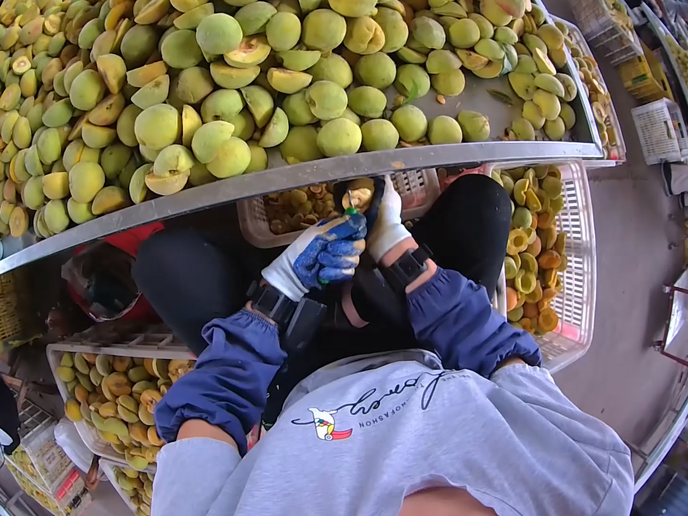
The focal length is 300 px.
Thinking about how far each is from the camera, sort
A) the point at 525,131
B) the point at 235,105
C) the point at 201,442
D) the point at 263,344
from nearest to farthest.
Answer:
the point at 201,442 < the point at 235,105 < the point at 263,344 < the point at 525,131

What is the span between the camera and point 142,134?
256mm

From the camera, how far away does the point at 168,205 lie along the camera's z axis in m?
0.305

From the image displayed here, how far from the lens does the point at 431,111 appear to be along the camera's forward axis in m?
0.383

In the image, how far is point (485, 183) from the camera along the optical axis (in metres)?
0.435

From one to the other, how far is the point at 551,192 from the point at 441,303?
0.538m

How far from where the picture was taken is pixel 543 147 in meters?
0.361

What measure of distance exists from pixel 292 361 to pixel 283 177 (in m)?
0.235

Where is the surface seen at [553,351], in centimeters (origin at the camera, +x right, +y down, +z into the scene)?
(59.5, 26.1, 64.6)

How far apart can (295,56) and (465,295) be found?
0.361 metres

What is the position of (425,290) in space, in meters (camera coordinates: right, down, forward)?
(0.106, 0.041, 0.369)

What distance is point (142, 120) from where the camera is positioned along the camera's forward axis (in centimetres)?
25.0

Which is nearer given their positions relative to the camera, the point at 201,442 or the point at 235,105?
the point at 201,442

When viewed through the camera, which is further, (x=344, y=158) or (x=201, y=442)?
(x=344, y=158)

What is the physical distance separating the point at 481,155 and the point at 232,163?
0.318m

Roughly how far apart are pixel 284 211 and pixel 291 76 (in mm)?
452

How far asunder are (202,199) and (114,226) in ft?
0.455

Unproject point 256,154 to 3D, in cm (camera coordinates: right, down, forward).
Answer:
(-11.0, -13.2, 34.6)

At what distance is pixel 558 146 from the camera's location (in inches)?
14.37

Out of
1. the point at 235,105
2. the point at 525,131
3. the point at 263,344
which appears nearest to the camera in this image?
the point at 235,105

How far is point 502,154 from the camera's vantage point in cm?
35.4

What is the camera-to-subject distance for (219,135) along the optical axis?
10.93 inches

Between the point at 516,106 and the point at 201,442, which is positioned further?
the point at 516,106
